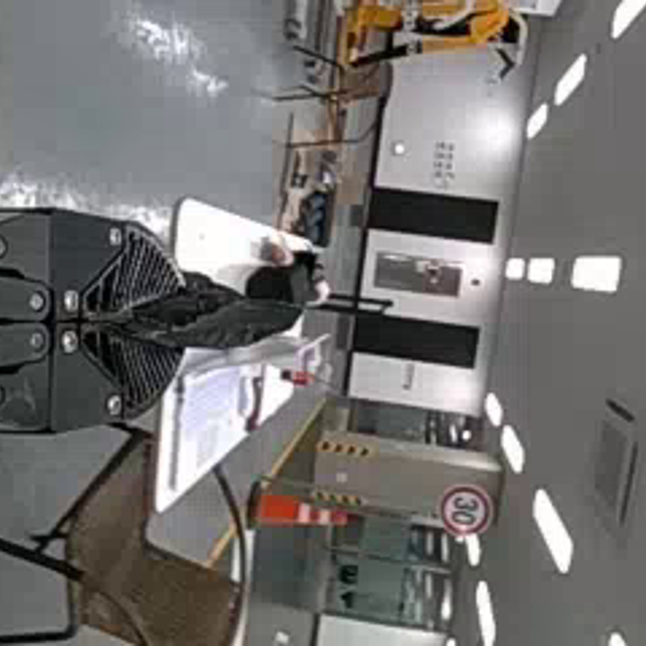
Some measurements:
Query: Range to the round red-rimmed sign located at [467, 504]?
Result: 511 centimeters
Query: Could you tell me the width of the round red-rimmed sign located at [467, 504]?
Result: 45 centimeters
